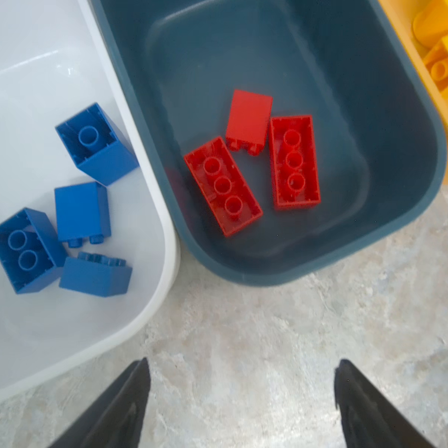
Question: The blue lego at (99, 148) doesn't move. Which way, right or left, does the dark teal tub at (318, 53) need to travel in the image to reach it?
Answer: left

Question: Is the blue lego at (99, 148) under 3 in across? True or false?
Answer: true

Question: Which direction on screen, down or up, brings the dark teal tub at (318, 53) to the blue lego at (99, 148)?
Answer: down

